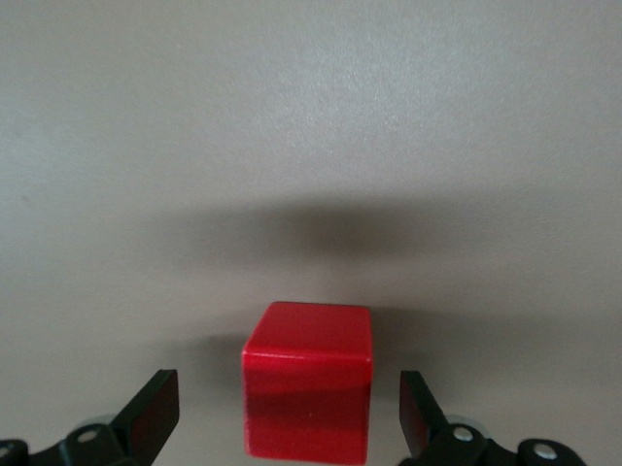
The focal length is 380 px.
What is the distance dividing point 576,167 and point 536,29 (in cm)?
5.9

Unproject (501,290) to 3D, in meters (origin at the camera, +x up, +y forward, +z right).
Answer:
(-0.025, 0.173, 0.087)

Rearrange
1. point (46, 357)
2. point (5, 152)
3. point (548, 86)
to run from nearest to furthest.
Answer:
1. point (548, 86)
2. point (5, 152)
3. point (46, 357)

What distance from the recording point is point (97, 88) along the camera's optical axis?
172mm

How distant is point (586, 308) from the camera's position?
0.171 meters

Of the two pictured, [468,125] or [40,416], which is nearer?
[468,125]

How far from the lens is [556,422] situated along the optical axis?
0.183 m

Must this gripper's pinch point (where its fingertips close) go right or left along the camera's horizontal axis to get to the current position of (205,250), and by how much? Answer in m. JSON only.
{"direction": "left", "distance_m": 0.043}

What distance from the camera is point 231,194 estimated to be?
176 millimetres

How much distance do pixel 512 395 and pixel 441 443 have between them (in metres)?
0.105

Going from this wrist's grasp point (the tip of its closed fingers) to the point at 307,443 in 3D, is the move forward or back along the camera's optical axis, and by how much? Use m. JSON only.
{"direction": "back", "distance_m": 0.020}

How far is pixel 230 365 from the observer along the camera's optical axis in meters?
0.194

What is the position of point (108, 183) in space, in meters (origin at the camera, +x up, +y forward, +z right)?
(0.026, 0.181, -0.100)

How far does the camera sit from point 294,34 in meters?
0.159

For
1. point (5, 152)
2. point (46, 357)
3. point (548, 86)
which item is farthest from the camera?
point (46, 357)

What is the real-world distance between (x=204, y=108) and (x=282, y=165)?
0.143 feet

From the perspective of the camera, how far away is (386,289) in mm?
178

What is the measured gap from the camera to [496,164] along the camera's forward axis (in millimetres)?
162

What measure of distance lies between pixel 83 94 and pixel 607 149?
23.3cm

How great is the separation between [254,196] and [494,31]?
122mm

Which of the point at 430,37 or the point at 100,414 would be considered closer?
the point at 430,37

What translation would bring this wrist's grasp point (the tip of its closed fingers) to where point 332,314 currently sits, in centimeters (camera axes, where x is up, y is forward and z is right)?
(2.7, 0.8, 1.9)

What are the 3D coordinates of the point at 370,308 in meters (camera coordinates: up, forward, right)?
(-0.034, 0.181, 0.027)

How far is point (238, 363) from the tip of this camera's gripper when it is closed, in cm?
4.1

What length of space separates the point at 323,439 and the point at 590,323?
0.133 metres

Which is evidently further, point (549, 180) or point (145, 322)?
point (145, 322)

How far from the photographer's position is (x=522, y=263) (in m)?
0.170
